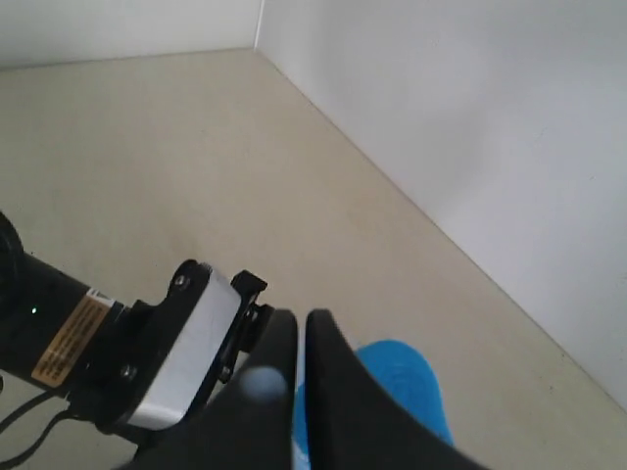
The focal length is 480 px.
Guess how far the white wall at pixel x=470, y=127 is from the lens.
~50.9 cm

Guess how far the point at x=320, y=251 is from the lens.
~52.0 cm

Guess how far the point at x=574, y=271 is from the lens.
~46.7 cm

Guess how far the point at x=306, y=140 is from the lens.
~66.0 cm

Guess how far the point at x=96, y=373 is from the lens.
~22.7 cm

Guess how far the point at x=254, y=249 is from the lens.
~49.8 cm

